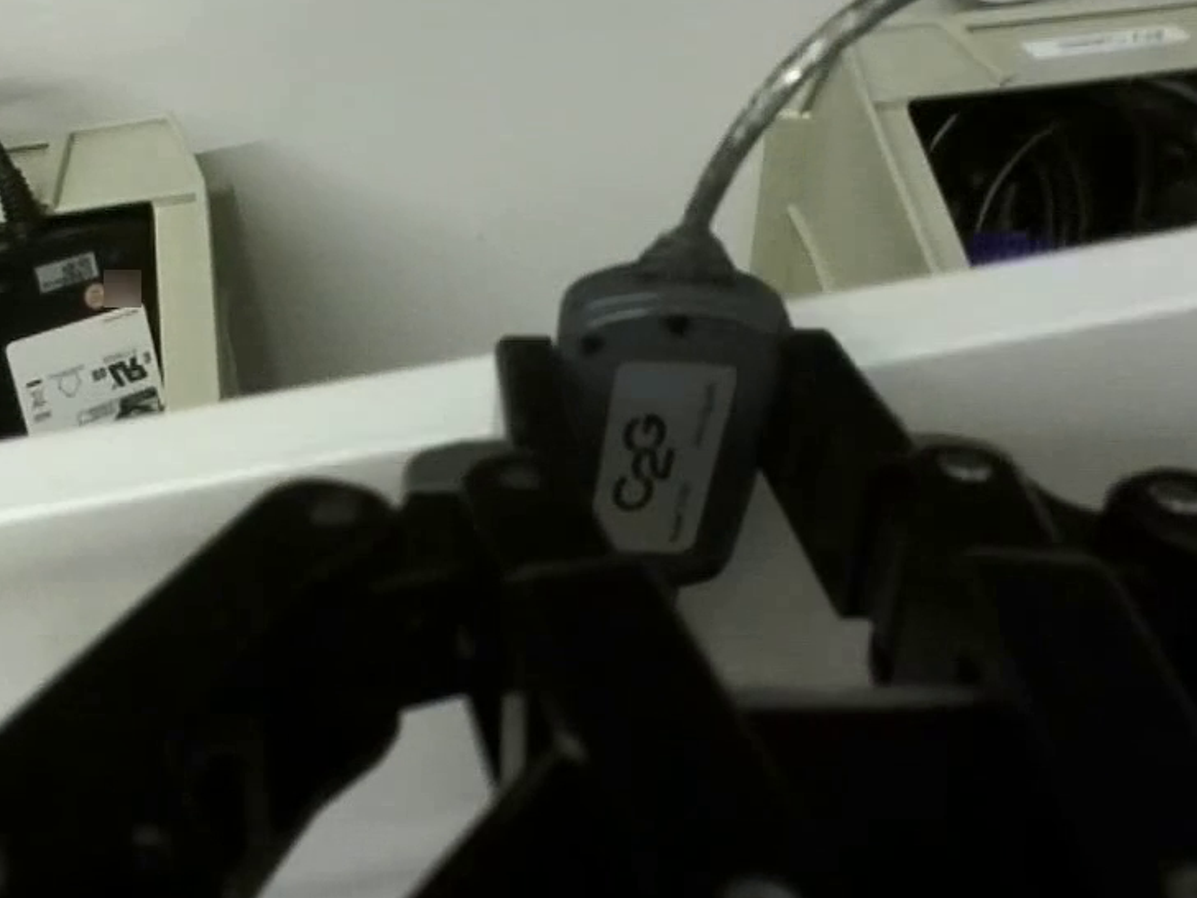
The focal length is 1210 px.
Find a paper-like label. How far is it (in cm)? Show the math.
Position in the image: (666, 418)
Edge pixels: (602, 447), (714, 464)
Apparent size = sqrt((714 - 602)^2 + (464 - 447)^2) = 113 px
True size: about 1.6 cm
Depth = focal length * true size / apparent size = 1210 * 1.6 / 113 = 17.1 cm
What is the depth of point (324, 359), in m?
0.599
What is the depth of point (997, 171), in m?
0.487
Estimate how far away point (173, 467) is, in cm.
17.3
